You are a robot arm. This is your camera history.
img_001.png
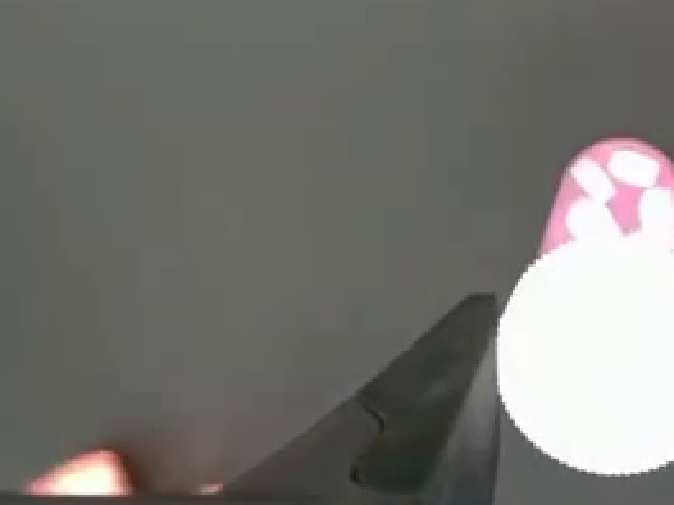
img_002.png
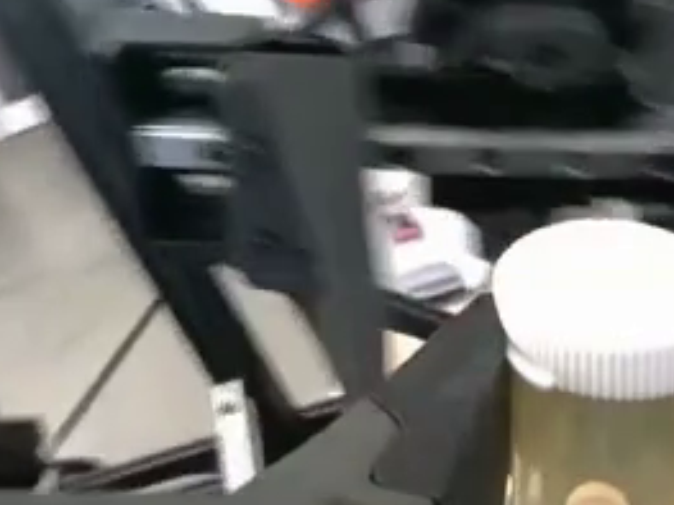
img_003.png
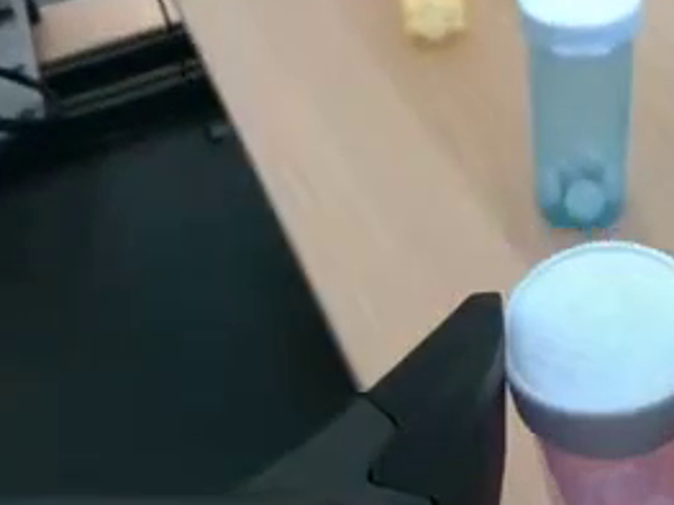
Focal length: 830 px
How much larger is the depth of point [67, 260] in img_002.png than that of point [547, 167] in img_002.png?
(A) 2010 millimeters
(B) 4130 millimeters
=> B
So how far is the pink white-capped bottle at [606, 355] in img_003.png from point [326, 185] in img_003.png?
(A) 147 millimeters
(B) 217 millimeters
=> A
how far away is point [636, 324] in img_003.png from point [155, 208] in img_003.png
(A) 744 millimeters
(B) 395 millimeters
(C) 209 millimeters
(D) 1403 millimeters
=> B
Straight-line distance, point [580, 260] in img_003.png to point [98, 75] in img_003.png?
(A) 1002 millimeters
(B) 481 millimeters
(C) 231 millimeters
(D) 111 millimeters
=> B
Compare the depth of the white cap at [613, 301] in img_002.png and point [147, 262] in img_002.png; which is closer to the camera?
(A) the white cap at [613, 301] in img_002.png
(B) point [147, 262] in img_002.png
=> A
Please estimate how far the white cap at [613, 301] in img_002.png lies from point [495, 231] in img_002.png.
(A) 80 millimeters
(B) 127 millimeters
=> B
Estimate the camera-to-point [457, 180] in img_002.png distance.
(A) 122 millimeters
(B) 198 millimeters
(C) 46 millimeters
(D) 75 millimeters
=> B
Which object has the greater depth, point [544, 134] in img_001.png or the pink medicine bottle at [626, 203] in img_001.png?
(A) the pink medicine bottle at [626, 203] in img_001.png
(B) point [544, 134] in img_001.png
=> B
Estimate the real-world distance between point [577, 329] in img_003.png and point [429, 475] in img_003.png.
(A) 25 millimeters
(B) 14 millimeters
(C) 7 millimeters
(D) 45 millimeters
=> D
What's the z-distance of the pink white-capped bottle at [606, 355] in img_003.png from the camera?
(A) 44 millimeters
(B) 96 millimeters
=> B
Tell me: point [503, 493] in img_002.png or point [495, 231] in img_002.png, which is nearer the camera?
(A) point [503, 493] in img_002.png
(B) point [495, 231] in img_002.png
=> A
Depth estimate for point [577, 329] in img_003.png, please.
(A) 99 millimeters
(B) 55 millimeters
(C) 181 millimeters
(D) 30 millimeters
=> A
